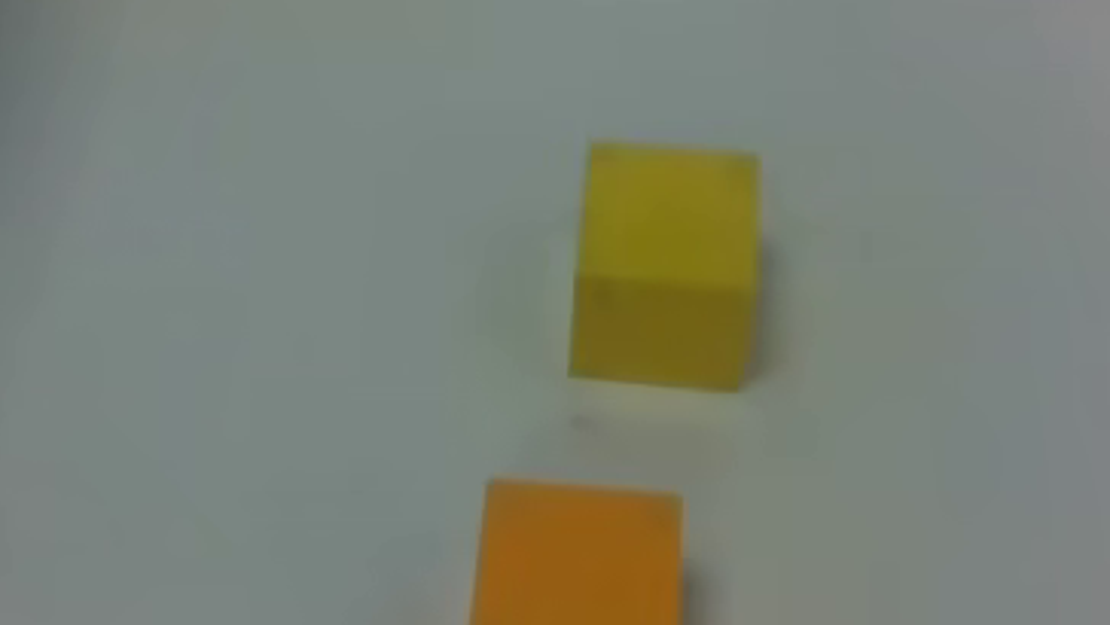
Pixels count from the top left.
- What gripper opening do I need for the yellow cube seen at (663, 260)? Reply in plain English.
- A grasp on the yellow cube seen at (663, 260) requires a jaw opening of about 4.0 cm.
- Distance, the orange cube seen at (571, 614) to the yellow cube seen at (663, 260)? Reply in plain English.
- The orange cube seen at (571, 614) and the yellow cube seen at (663, 260) are 9.0 cm apart.
